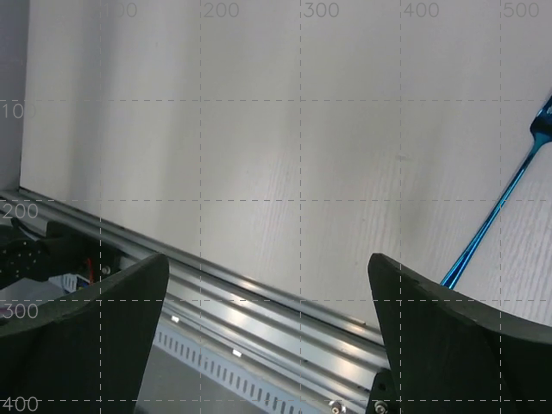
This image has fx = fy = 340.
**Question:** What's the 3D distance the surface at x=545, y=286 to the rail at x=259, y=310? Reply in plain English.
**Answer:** The vector from the surface at x=545, y=286 to the rail at x=259, y=310 has a length of 287 millimetres.

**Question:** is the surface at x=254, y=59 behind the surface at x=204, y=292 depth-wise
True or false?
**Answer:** False

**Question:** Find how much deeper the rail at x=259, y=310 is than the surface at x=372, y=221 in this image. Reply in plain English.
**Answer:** The distance from the camera to the rail at x=259, y=310 exceeds that to the surface at x=372, y=221 by 74 millimetres.

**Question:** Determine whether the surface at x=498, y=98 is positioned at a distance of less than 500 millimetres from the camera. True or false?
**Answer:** True

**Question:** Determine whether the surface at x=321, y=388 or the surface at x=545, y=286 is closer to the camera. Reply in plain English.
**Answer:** Measured from the camera, the closer of the surface at x=321, y=388 and the surface at x=545, y=286 is the surface at x=545, y=286.

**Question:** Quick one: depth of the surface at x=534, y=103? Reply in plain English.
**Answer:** Looking through the camera, the surface at x=534, y=103 is about 272 millimetres away.

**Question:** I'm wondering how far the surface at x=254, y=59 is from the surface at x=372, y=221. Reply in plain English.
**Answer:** A straight line from the surface at x=372, y=221 to the surface at x=254, y=59 would be 231 millimetres long.

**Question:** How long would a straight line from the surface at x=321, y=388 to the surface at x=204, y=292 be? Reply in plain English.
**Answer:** From the surface at x=321, y=388 to the surface at x=204, y=292 it is 189 millimetres.

